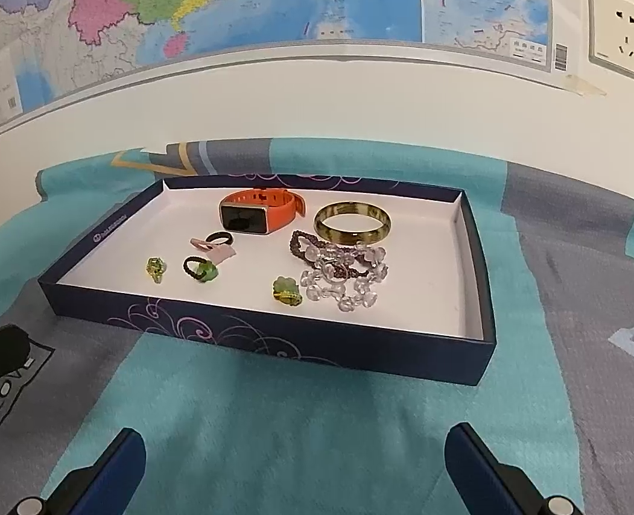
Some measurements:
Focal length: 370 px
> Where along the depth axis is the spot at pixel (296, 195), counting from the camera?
Roughly 32.3 cm.
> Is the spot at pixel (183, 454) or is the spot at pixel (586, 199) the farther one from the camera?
I'd go with the spot at pixel (586, 199).
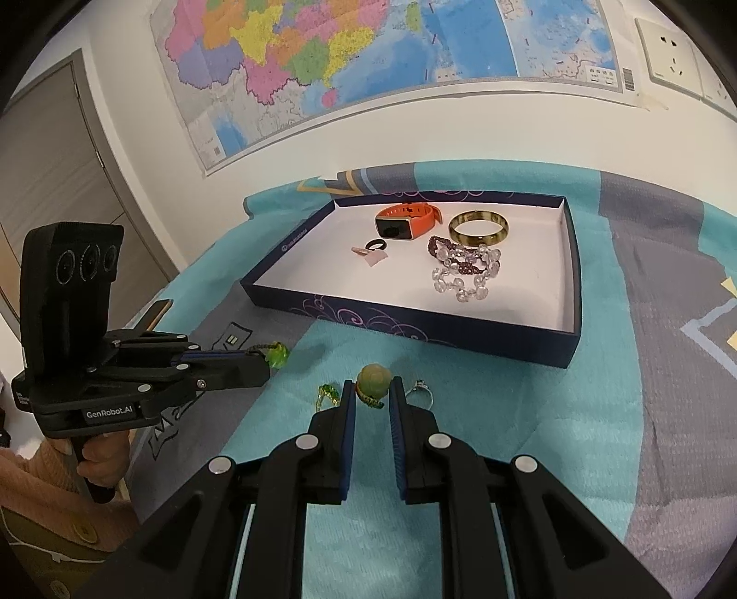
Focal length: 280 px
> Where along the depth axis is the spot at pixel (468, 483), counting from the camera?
Roughly 6.1 cm.
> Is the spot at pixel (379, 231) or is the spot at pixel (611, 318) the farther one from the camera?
I'd go with the spot at pixel (379, 231).
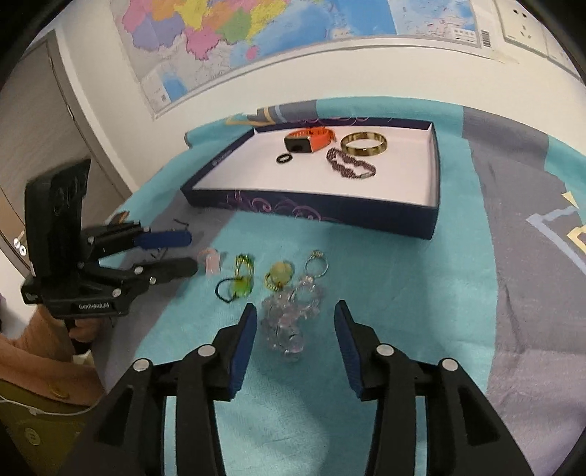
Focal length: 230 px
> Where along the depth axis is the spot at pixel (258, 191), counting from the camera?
Roughly 19.9 cm.
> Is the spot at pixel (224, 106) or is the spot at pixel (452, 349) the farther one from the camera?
I'd go with the spot at pixel (224, 106).
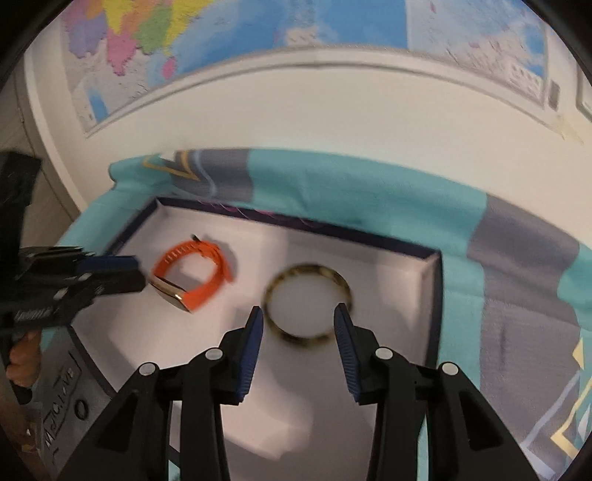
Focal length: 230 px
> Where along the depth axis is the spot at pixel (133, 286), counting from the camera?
Roughly 12.8 cm.
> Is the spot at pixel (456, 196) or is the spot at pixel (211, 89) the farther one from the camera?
I'd go with the spot at pixel (211, 89).
